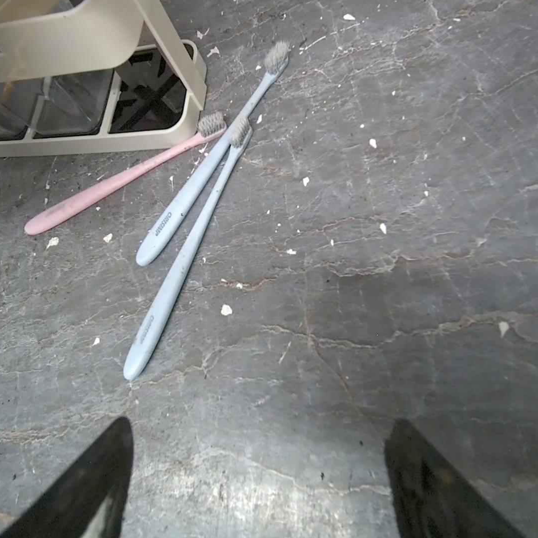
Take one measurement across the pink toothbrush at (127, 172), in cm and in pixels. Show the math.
Physical size ≈ 18.1 cm
Opposite edges: (24, 229), (223, 120)
Size in the image = √((223 - 24)² + (229 - 120)²) = 227 px
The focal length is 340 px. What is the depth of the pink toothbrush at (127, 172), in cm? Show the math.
Distance from the camera = focal length × physical size / size in the image = 340 × 18.1 / 227 = 27.1 cm
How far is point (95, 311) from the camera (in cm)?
24.5
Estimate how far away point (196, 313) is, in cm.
22.6
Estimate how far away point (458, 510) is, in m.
0.06
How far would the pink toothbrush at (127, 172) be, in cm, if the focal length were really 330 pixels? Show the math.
Distance from the camera = focal length × physical size / size in the image = 330 × 18.1 / 227 = 26.3 cm
